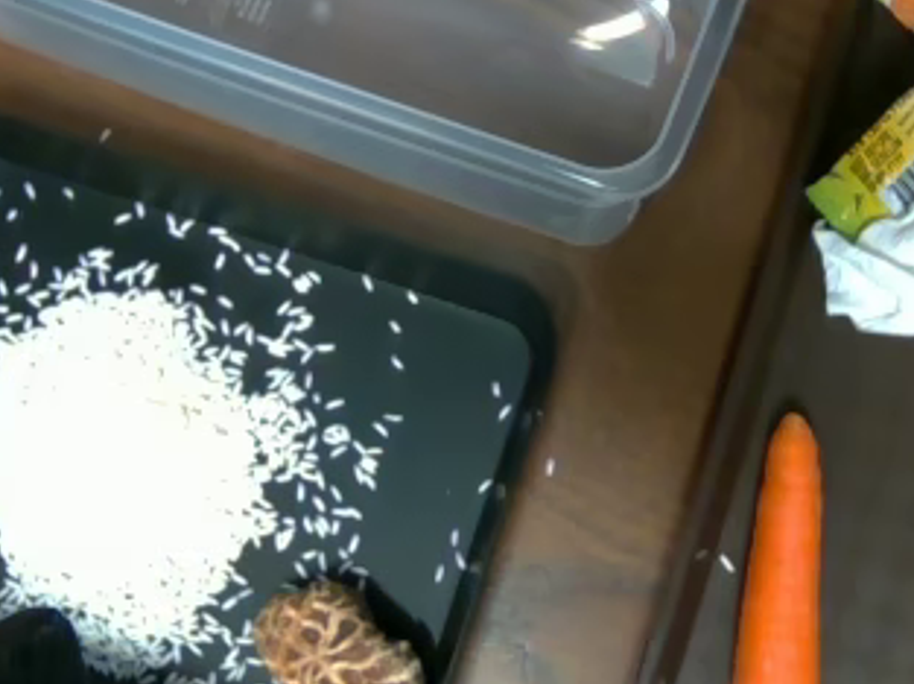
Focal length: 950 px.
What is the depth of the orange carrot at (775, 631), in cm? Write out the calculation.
Physical span ≈ 2.6 cm
Edge pixels: (740, 631), (819, 631)
Span in the image = 819 - 740 = 79 px
Distance = focal length · physical span / span in the image = 950 · 2.6 / 79 = 31.3 cm
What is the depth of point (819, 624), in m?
0.334
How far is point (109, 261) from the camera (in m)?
0.368
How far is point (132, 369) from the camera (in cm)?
35.9
